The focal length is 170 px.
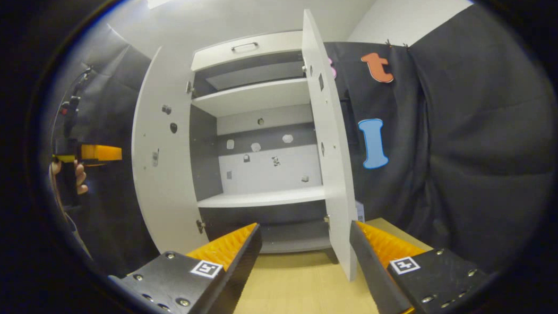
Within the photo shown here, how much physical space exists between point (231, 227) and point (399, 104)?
4.170 ft

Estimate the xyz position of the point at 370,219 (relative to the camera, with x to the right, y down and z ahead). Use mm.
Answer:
(532, 432, 844)

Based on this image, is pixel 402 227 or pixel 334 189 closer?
pixel 334 189

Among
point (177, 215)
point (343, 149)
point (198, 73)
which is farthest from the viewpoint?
point (198, 73)

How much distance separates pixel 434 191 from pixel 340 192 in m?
0.906

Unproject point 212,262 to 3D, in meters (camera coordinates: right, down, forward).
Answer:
(-0.046, 0.077, 0.085)

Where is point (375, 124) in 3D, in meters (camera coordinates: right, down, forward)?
(0.538, -0.212, 0.830)

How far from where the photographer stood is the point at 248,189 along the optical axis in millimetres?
824

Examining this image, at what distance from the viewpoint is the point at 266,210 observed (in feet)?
2.832

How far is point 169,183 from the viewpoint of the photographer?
0.471 m

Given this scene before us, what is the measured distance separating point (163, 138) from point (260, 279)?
67.8cm

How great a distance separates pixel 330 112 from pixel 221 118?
2.212 ft

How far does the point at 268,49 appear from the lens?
0.545m

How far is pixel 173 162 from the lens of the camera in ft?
1.670

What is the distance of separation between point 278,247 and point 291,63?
0.900m

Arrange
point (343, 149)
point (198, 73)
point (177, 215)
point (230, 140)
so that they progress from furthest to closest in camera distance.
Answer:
1. point (230, 140)
2. point (198, 73)
3. point (177, 215)
4. point (343, 149)

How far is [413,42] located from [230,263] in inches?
61.95

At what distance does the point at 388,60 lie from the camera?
2.693 ft

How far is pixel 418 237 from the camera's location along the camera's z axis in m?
0.731

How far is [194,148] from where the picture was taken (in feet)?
2.121

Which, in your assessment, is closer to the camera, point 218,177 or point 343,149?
point 343,149

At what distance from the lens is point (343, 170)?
0.959 feet

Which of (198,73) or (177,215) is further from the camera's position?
(198,73)
